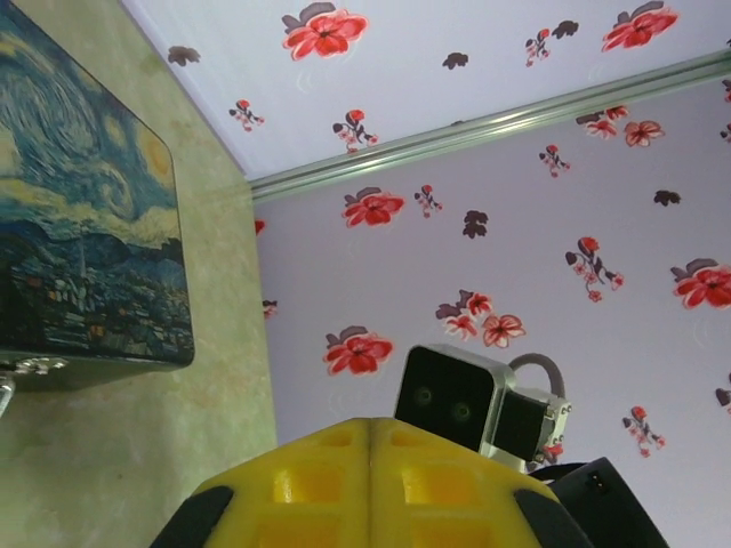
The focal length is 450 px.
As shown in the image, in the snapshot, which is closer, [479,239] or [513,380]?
[513,380]

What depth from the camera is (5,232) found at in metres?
0.185

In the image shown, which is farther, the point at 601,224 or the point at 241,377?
the point at 601,224

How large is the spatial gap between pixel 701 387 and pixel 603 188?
14.09 inches

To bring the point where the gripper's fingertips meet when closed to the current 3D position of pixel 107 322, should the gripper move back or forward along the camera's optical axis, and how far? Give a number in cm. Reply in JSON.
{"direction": "forward", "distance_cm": 13.7}

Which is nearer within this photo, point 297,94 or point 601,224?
point 297,94

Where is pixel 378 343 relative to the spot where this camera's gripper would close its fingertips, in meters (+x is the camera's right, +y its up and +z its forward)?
(0.021, -0.089, 0.672)

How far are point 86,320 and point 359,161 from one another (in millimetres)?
712

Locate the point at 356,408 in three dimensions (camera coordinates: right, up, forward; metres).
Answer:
(-0.014, -0.220, 0.732)

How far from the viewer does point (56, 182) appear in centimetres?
22.0

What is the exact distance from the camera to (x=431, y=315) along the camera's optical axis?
2.529 ft

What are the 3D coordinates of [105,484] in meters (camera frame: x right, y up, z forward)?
(-0.185, -0.150, 0.316)

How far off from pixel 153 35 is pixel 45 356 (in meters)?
0.537

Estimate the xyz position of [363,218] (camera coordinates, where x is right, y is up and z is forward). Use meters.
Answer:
(-0.003, 0.105, 0.857)

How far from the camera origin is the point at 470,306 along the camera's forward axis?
766mm

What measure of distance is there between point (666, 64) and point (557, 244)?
40.8 centimetres

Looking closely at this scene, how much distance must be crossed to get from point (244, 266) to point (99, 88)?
44.9cm

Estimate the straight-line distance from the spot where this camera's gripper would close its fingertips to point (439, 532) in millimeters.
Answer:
39

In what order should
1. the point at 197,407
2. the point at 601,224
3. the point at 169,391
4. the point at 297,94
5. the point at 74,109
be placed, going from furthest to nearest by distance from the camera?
the point at 601,224 > the point at 297,94 > the point at 197,407 > the point at 169,391 > the point at 74,109

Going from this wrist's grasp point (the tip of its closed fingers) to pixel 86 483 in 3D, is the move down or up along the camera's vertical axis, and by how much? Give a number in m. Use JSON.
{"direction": "down", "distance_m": 0.112}

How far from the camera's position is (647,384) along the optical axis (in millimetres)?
677

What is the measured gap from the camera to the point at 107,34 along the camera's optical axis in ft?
1.549

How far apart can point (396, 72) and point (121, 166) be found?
55.0 centimetres

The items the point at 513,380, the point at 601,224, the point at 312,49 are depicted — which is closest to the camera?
the point at 513,380

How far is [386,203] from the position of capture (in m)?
0.860

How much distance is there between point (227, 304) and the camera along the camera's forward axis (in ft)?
2.002

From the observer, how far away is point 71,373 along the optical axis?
0.241m
